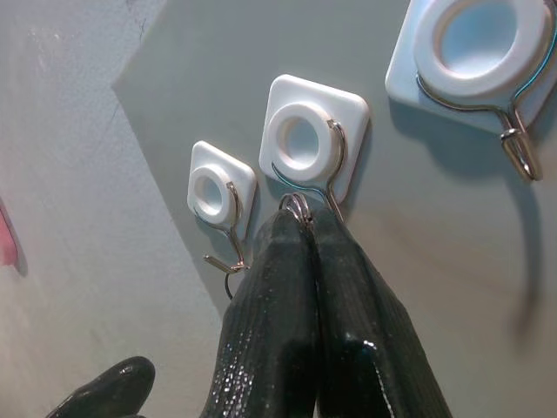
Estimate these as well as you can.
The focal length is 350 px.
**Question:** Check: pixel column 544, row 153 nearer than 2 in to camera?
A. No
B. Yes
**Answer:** A. No

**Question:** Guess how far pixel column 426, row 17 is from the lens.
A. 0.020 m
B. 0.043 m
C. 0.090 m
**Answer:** C. 0.090 m

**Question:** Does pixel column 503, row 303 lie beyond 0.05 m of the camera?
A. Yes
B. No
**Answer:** A. Yes

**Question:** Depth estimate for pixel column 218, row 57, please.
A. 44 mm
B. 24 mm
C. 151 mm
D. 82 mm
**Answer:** C. 151 mm

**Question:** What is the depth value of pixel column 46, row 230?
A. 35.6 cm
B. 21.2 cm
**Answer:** A. 35.6 cm

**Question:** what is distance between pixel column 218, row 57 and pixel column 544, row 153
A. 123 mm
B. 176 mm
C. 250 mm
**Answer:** A. 123 mm

